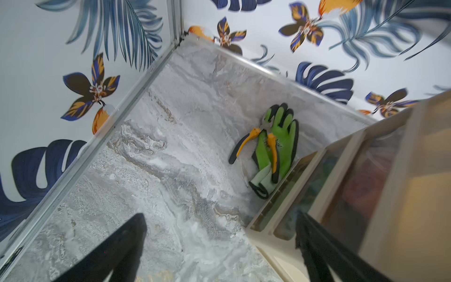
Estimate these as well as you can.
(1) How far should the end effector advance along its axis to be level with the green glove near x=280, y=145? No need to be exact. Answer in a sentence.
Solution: In the gripper's forward direction, the gap from the tips to the green glove near x=280, y=145 measures 267 millimetres.
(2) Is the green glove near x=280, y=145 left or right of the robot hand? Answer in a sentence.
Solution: Relative to my fingers, the green glove near x=280, y=145 is on my right.
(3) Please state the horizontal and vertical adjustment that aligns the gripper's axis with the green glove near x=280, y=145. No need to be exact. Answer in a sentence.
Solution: To line the gripper up with the green glove near x=280, y=145 in its own frame, it should move 142 millimetres right and 109 millimetres down.
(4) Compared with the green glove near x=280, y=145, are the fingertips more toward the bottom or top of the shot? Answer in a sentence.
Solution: The fingertips are closer to the bottom edge than the green glove near x=280, y=145.
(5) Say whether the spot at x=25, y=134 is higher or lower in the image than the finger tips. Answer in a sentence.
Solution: The spot at x=25, y=134 is higher in the image.
